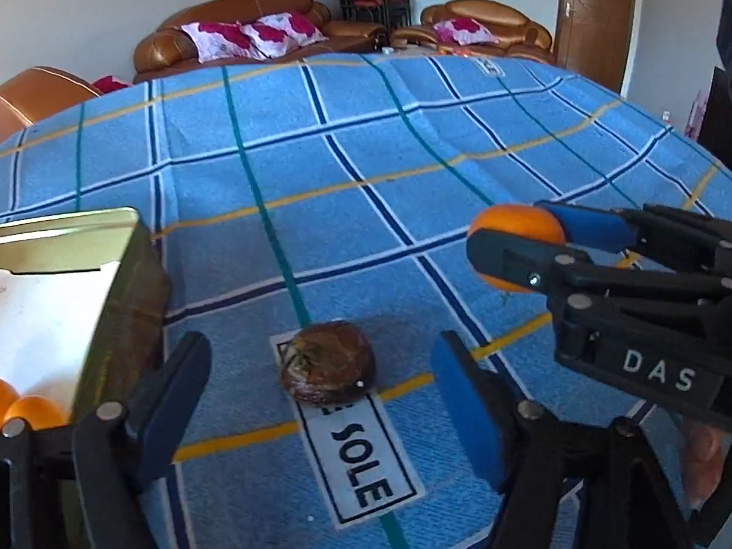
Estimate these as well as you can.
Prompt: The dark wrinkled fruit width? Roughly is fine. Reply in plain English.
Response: Just about 0.04 m.

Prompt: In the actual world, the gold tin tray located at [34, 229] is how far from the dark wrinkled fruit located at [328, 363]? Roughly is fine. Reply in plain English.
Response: Somewhere around 0.19 m.

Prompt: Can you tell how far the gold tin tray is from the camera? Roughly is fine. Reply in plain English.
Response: About 0.17 m from the camera.

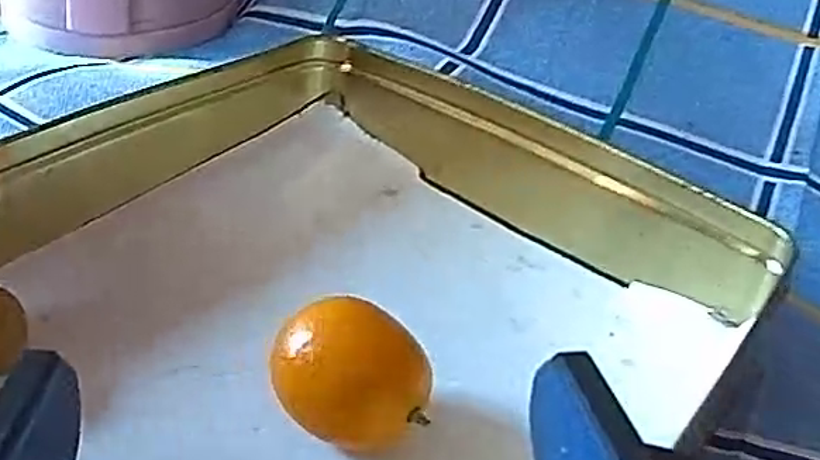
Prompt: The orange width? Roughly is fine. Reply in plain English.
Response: Just about 0.04 m.

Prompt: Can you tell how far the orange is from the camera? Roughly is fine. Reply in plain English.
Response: About 0.20 m from the camera.

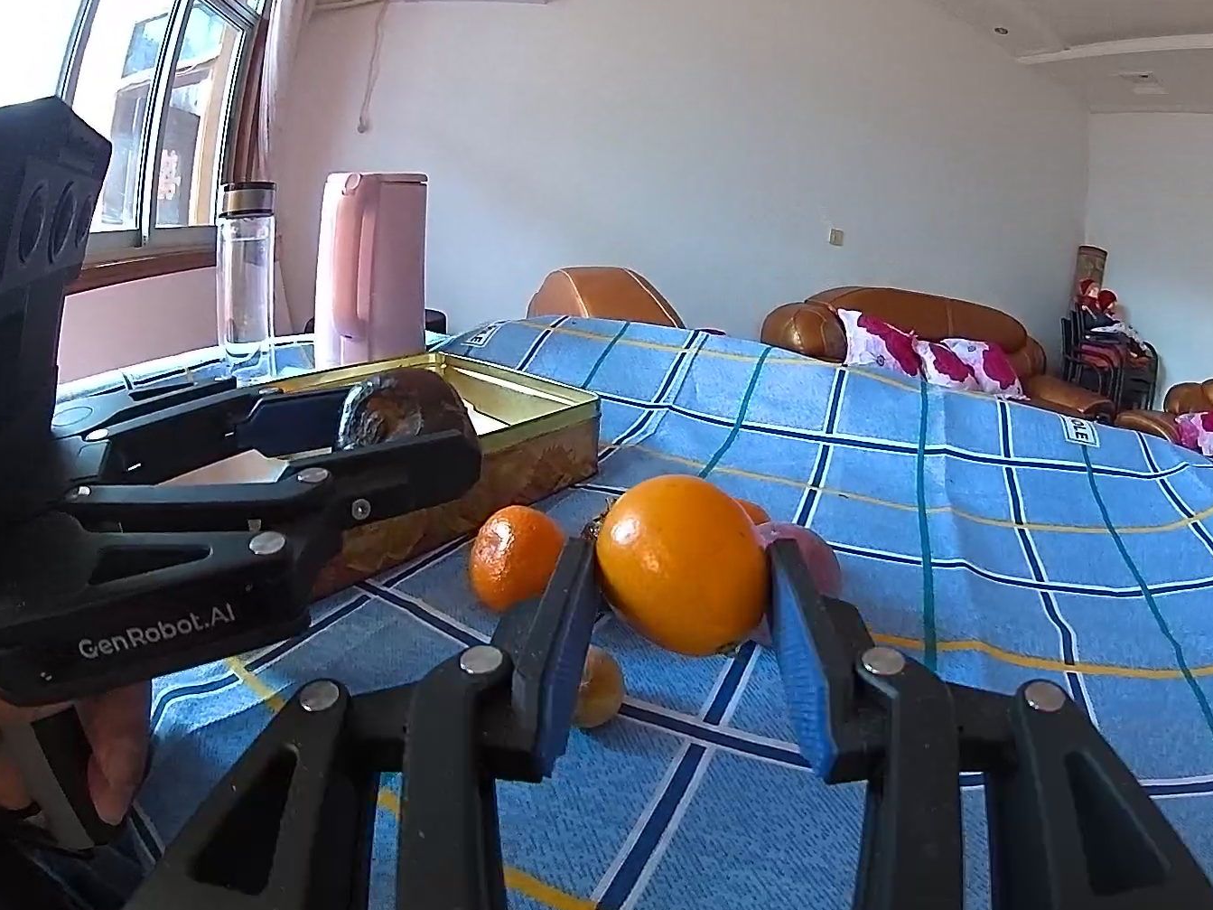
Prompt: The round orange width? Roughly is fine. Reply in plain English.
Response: Just about 0.03 m.

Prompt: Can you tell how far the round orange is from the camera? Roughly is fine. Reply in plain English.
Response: About 0.10 m from the camera.

